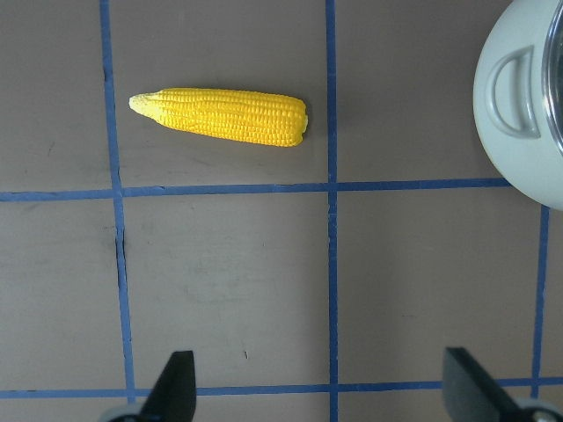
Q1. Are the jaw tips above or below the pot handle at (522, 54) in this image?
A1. In the image, the jaw tips are below the pot handle at (522, 54).

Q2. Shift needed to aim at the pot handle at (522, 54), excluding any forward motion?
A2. About 178 millimeters to the right and 165 millimeters up.

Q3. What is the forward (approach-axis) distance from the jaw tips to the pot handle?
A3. 180 millimeters from the fingertips.

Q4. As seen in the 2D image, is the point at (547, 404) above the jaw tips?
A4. No.

